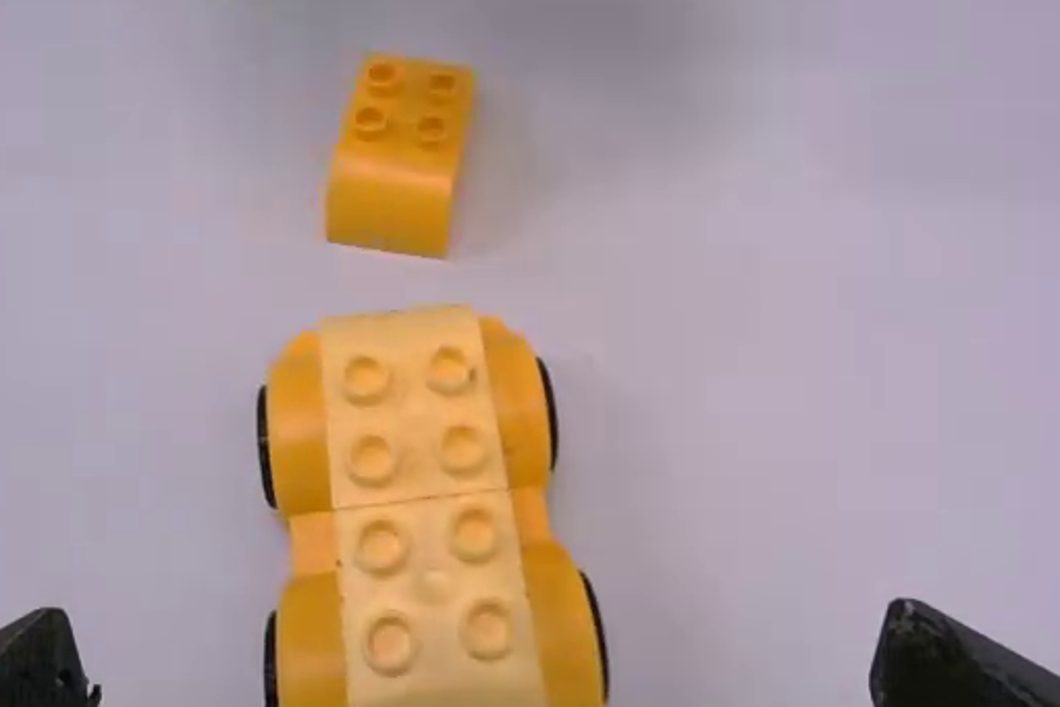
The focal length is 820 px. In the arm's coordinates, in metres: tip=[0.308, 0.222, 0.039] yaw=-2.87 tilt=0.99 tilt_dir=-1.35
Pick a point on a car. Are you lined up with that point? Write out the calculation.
Car: at (431, 560)
Where the gripper would land if lowered vertically: (459, 705)
Error right in the image ≈ -0.005 m
Error up in the image ≈ 0.022 m
Image right, in the arm's axes = (cos(yaw), sin(yaw)) = (cos(-2.87), sin(-2.87)) = (-0.963, -0.268)
Image up, in the arm's axes = (-sin(yaw), cos(yaw)) = (0.268, -0.963)
Move = error right × image right + error up × image up = -0.005 × (-0.963, -0.268) + 0.022 × (0.268, -0.963) = (0.011, -0.020) m
Goal = tip + move = (0.308, 0.222) + (0.011, -0.020) = (0.319, 0.202) m
Length of the move = √(0.011² + (-0.020)²) = 0.023 m
Lined up (within 0.02 m)? 0.023 ≥ 0.02, so no
